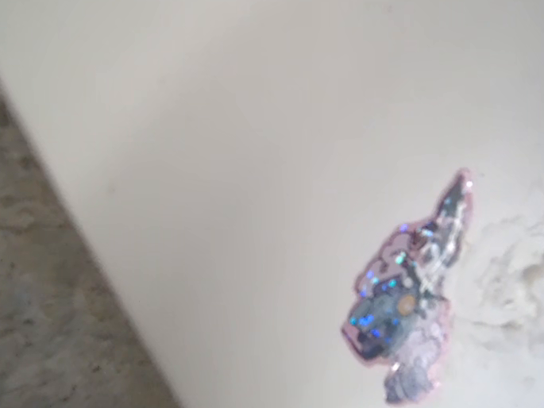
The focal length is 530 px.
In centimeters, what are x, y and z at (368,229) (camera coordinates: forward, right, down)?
(8.3, 1.5, 0.4)

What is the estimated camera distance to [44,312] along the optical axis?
0.246 ft

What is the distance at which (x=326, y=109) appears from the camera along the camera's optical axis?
73 millimetres

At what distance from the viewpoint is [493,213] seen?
89 mm

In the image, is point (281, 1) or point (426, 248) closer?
point (281, 1)

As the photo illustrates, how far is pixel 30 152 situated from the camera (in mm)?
69

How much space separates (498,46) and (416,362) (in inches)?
2.01

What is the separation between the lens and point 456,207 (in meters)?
0.087

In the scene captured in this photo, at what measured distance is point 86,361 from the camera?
3.09 inches

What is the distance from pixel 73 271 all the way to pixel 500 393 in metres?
0.081

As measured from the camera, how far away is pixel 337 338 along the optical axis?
88 millimetres

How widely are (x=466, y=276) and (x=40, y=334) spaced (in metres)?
0.069

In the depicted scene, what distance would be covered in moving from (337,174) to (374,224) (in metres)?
0.011

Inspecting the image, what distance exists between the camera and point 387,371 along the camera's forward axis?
0.093 m

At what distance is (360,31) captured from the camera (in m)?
0.070

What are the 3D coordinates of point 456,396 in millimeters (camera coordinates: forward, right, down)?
(100, 34, 34)

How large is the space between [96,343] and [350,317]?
40 mm

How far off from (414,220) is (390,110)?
0.018m

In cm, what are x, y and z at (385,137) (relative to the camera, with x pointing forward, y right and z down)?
(7.8, 1.6, -0.9)
